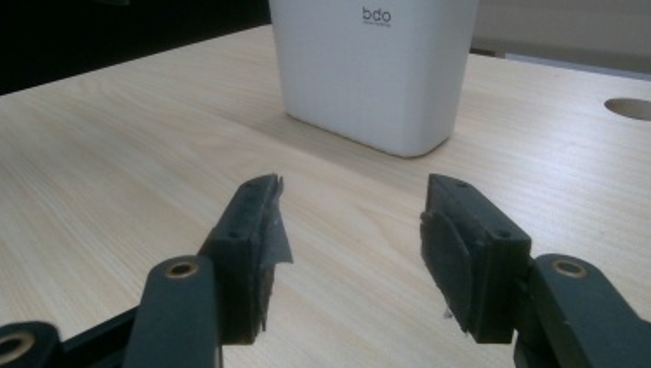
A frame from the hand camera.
Q1. what is the distance from camera to the point at column 129, row 144 minus the distance to the point at column 381, row 323
Answer in mm.
A1. Around 144 millimeters.

Q2. Which object, the point at column 547, row 190 or the point at column 433, row 311, has more distance to the camera?
A2. The point at column 547, row 190.

Q3. What is the distance between the camera and the point at column 401, row 219 in mm?
A3. Around 214 millimeters.

Q4. What's the as-the-crow-flies distance from the point at column 129, row 144 to the point at column 396, row 138 in mm?
A4. Around 213 millimeters.

Q5. Compute the depth of the point at column 313, row 80 in camera coordinates. Answer in mm.
A5. Around 286 millimeters.

